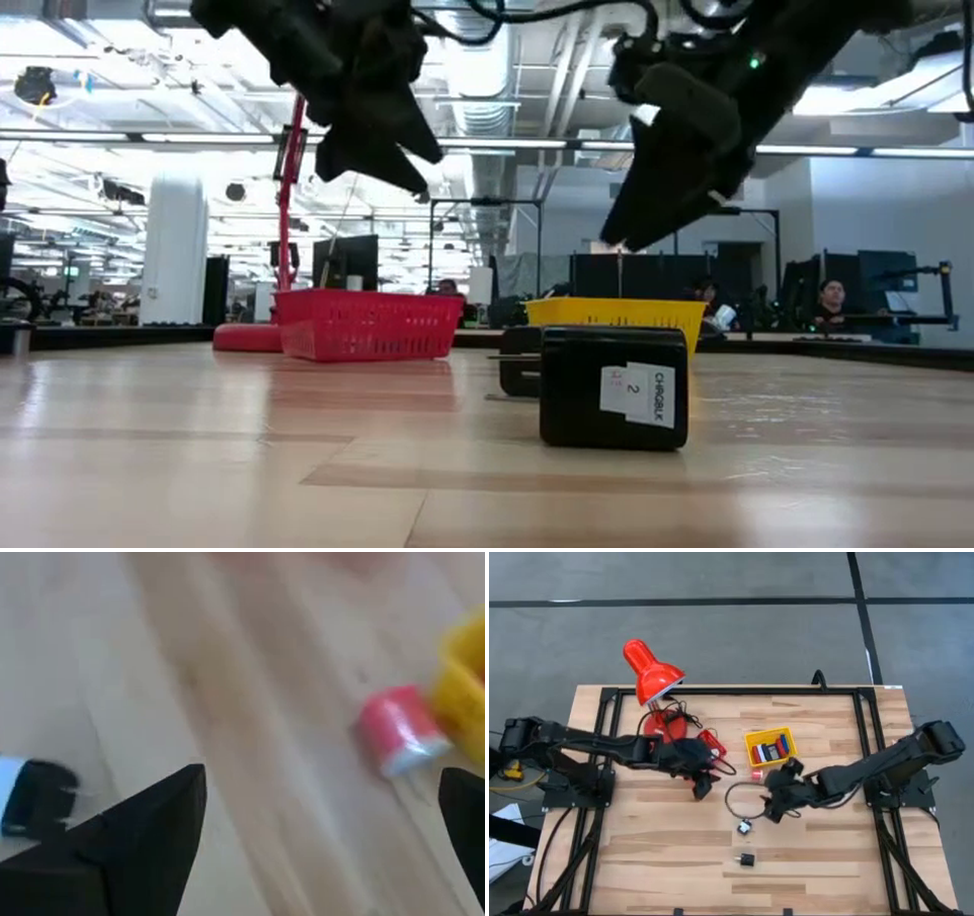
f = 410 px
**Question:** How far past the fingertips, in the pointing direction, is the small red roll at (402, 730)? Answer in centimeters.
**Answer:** 7.3

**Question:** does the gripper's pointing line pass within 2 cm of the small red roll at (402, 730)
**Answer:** Nope

